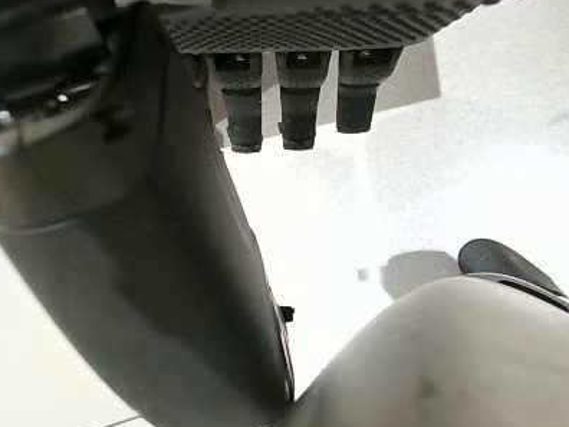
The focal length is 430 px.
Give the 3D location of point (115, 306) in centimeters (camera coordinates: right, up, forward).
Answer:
(-2.4, -1.3, 6.1)

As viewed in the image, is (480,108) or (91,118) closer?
(91,118)

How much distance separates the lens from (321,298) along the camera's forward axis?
666 mm

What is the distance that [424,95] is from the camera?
2.172ft

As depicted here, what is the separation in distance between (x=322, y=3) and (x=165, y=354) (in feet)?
0.186

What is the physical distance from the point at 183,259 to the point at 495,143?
63.5cm

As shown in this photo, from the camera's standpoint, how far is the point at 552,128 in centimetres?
58.8

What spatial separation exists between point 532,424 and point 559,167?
1.915ft

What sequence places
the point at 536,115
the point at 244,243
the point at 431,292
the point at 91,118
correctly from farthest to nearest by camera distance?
the point at 536,115 > the point at 431,292 > the point at 244,243 > the point at 91,118

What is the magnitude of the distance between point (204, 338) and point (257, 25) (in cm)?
5.2

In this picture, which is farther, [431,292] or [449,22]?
[431,292]

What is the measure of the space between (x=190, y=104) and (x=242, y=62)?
0.073 m

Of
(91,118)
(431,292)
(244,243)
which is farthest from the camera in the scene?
(431,292)

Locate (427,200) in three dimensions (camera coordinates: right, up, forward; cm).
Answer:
(20.3, 1.9, 63.3)

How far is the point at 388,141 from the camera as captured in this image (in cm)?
67.1

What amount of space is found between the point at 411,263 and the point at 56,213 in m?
0.615

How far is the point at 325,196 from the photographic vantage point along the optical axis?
0.696 m

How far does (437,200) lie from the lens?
2.058 feet

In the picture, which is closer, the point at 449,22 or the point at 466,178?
the point at 449,22

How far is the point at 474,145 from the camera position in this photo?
2.037 ft

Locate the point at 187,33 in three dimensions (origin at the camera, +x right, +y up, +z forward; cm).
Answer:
(-1.7, 3.1, 7.5)

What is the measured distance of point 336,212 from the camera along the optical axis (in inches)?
26.88

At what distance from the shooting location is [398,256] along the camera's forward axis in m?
0.635
